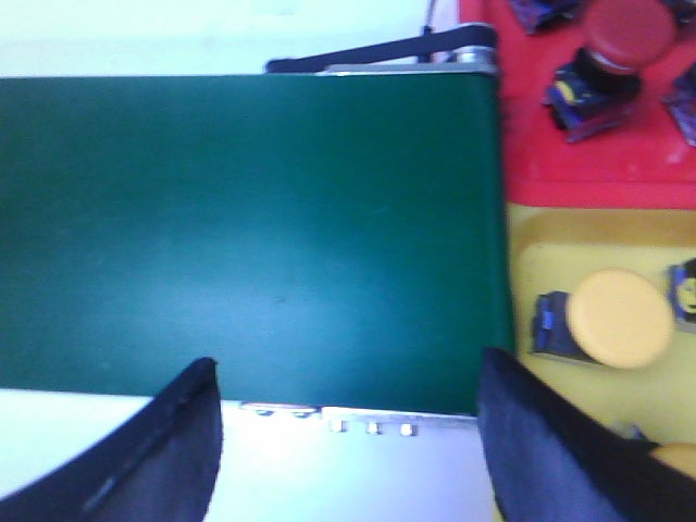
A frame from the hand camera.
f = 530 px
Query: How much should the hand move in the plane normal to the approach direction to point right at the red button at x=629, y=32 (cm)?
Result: Right: 12.0 cm and up: 7.7 cm
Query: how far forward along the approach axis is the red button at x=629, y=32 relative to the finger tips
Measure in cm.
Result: 15.7 cm
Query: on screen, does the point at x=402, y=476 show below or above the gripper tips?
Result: Below
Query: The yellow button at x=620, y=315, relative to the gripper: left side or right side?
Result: Right
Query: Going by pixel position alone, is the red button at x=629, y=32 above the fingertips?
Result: Yes
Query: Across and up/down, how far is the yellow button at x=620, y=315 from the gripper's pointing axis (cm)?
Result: Right: 10.1 cm and down: 2.5 cm
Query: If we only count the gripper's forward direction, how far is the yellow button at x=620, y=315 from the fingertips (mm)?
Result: 86 mm
